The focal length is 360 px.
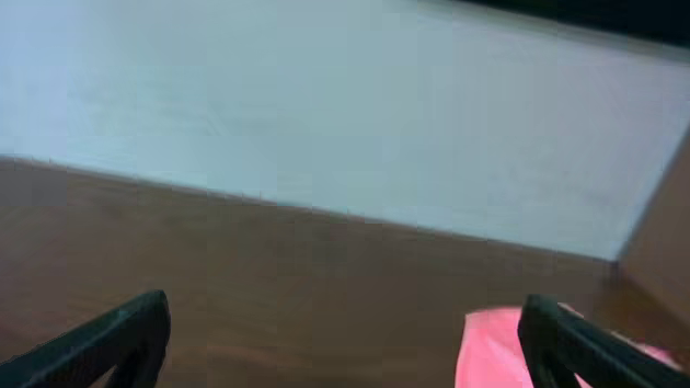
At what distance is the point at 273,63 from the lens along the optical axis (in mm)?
555

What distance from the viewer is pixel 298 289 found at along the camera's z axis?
430mm

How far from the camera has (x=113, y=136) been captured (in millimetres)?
605

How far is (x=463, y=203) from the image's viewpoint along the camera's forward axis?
0.63m

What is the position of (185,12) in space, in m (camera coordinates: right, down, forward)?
(-0.244, -0.278, 0.537)

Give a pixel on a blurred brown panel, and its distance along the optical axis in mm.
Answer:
[667,231], 577 mm

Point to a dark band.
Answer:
[588, 12]

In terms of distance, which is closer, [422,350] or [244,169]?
[422,350]

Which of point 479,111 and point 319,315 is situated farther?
point 479,111

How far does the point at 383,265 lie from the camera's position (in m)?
0.51

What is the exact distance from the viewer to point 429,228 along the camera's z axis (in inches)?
25.63

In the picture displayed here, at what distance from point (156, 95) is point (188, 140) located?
8.7cm

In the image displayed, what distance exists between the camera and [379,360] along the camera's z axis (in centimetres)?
35.5

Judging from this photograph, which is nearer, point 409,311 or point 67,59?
point 409,311

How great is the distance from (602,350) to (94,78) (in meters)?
0.72

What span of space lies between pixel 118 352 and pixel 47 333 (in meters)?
0.34

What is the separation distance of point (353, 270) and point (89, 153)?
51.0cm

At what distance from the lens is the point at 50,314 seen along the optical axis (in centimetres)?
33.2

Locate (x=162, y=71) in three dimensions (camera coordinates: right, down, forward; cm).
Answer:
(-29.3, -19.6, 56.5)
